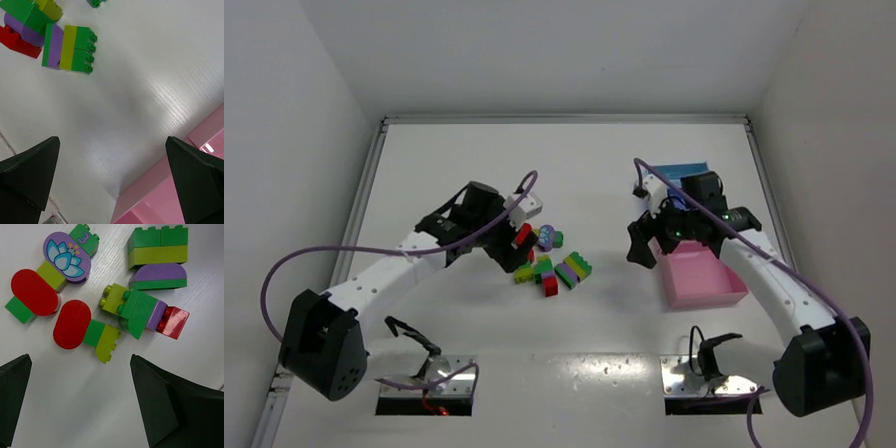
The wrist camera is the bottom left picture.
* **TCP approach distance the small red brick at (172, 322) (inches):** 2.1
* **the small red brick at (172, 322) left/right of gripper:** right
